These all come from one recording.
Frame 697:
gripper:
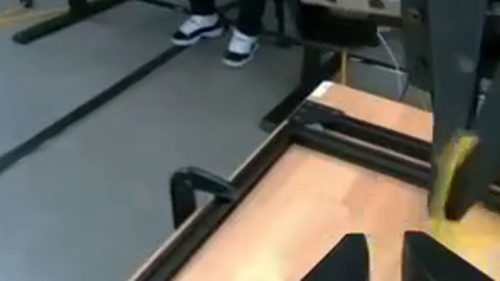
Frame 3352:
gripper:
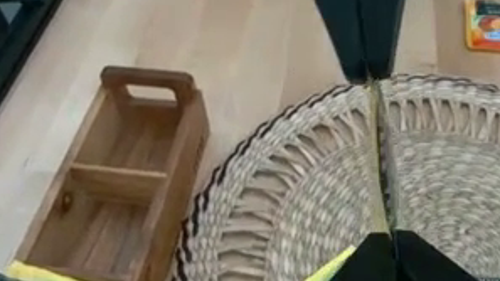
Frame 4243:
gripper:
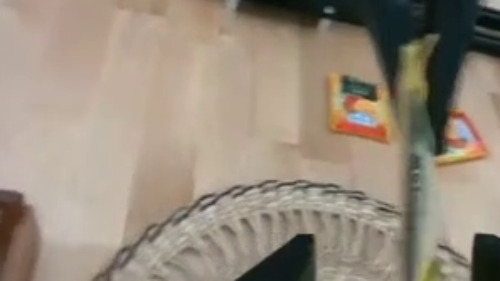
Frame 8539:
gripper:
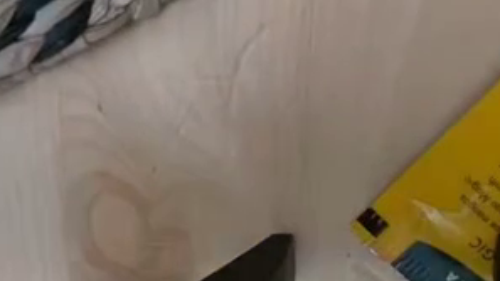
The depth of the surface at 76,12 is 10 cm.
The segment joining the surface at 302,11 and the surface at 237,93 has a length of 2 cm.
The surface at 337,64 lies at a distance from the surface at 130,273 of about 6 cm.
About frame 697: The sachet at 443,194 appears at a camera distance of 16 cm.
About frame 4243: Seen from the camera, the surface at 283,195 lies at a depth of 46 cm.
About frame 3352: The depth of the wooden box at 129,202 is 40 cm.
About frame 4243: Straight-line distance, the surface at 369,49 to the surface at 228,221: 28 cm.
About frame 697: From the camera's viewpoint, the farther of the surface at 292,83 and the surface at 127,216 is the surface at 292,83.
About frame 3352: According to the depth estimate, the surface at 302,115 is 46 cm from the camera.
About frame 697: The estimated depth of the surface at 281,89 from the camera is 246 cm.
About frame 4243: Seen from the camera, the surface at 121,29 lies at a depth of 55 cm.
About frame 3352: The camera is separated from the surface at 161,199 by 36 cm.
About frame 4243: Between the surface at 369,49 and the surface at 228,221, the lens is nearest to the surface at 228,221.
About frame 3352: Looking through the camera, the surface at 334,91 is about 47 cm away.
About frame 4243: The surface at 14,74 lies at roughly 49 cm from the camera.
